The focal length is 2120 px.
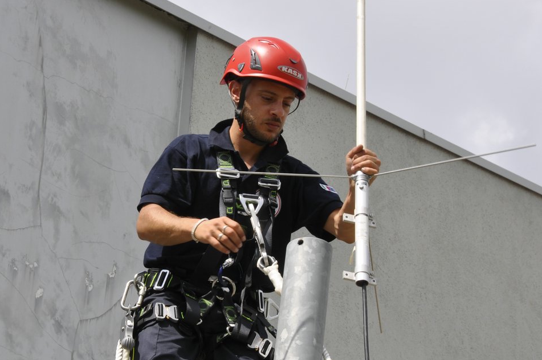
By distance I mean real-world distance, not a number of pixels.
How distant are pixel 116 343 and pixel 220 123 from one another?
294 cm

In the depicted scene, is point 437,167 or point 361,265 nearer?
point 361,265

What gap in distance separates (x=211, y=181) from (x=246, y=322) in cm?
54

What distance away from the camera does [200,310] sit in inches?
282

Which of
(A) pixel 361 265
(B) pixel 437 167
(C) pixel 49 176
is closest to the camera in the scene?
(A) pixel 361 265

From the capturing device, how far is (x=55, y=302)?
1002 centimetres

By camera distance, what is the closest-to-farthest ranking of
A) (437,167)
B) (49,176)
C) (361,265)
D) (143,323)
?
(361,265), (143,323), (49,176), (437,167)

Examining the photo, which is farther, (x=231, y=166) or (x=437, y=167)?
(x=437, y=167)

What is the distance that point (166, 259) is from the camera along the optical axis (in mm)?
7413

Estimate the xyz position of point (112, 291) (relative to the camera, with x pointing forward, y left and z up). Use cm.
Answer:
(1052, 79, -55)

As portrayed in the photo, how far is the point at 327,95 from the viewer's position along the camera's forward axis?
506 inches

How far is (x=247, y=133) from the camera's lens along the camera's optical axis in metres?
7.61

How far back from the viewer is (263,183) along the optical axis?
7.43 metres

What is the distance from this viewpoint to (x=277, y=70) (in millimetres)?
7504

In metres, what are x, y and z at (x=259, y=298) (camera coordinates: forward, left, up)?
(7.53, 0.04, -0.42)

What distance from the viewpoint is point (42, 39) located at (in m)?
10.6

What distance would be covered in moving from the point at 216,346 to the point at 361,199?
4.83 feet

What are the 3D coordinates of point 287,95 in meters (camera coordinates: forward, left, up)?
(7.63, -0.06, 0.30)

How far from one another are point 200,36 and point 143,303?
4619 millimetres

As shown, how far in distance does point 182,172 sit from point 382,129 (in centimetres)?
604

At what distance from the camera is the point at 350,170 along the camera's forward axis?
6.36m

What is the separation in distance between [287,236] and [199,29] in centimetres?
419

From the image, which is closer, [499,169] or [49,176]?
[49,176]
